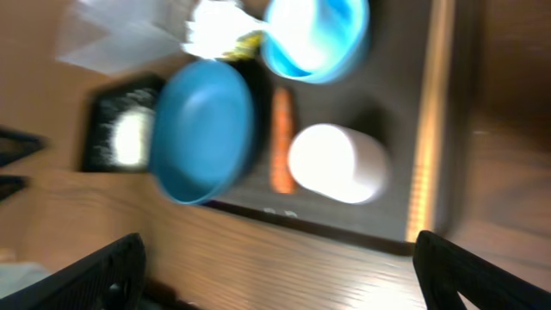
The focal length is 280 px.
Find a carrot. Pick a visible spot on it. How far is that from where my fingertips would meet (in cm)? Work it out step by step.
Where the fingertips would meet: pixel (272, 256), depth: about 9.5 cm
Carrot: pixel (284, 185), depth: about 32.9 cm
Forward = object depth - fingertip depth = 32.9 - 9.5 = 23.4 cm
Right of the fingertips: about 1.4 cm
Down from the fingertips: about 0.2 cm
Distance = sqrt(forward^2 + right^2 + down^2) = sqrt(23.4^2 + 1.4^2 + 0.2^2) = 23.4 cm
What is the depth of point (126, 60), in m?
0.568
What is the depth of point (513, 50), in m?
0.235
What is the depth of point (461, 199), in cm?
24.2
